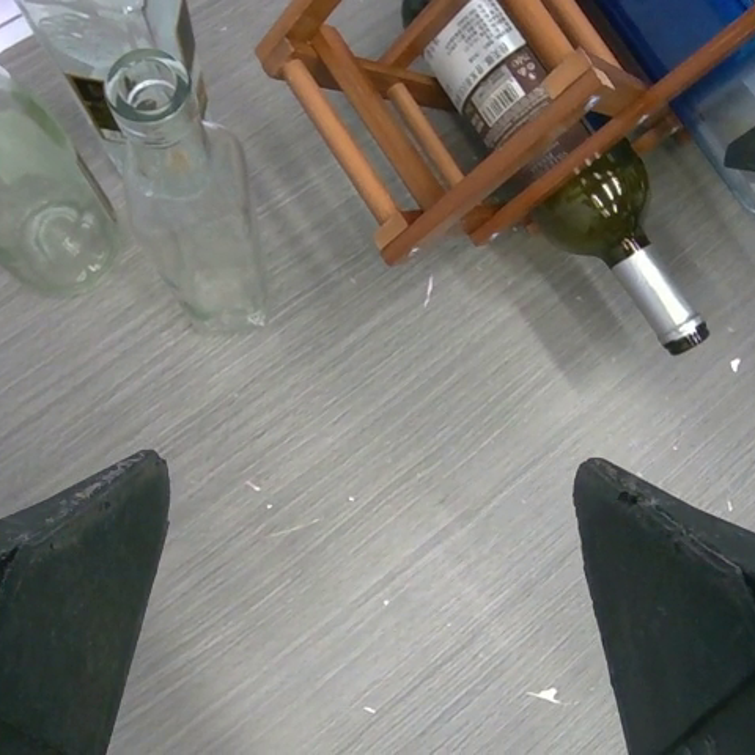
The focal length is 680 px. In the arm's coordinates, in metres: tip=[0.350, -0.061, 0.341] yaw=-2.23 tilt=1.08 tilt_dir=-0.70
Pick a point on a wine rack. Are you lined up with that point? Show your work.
Wine rack: pixel (302, 51)
Going straight down, the gripper lands at: (334, 504)
Gap right in the picture ≈ -0.024 m
Gap up in the picture ≈ 0.218 m
Picture right, in the arm's axes = (cos(yaw), sin(yaw)) = (cos(-2.23), sin(-2.23)) = (-0.612, -0.790)
Picture up, in the arm's axes = (-sin(yaw), cos(yaw)) = (0.790, -0.612)
Move = gap right × picture right + gap up × picture up = -0.024 × (-0.612, -0.790) + 0.218 × (0.790, -0.612) = (0.187, -0.114) m
Target = tip + move = (0.350, -0.061) + (0.187, -0.114) = (0.537, -0.175) m
Length of the move = √(0.187² + (-0.114)²) = 0.219 m
Lined up (within 0.02 m)? 0.219 ≥ 0.02, so no
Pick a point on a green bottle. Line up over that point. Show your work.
Green bottle: pixel (483, 62)
Going straight down, the gripper lands at: (334, 504)
Gap right in the picture ≈ 0.084 m
Gap up in the picture ≈ 0.264 m
Picture right, in the arm's axes = (cos(yaw), sin(yaw)) = (cos(-2.23), sin(-2.23)) = (-0.612, -0.790)
Picture up, in the arm's axes = (-sin(yaw), cos(yaw)) = (0.790, -0.612)
Move = gap right × picture right + gap up × picture up = 0.084 × (-0.612, -0.790) + 0.264 × (0.790, -0.612) = (0.157, -0.228) m
Target = tip + move = (0.350, -0.061) + (0.157, -0.228) = (0.507, -0.289) m
Length of the move = √(0.157² + (-0.228)²) = 0.277 m
Lined up before moving (within 0.02 m)? 0.277 ≥ 0.02, so no
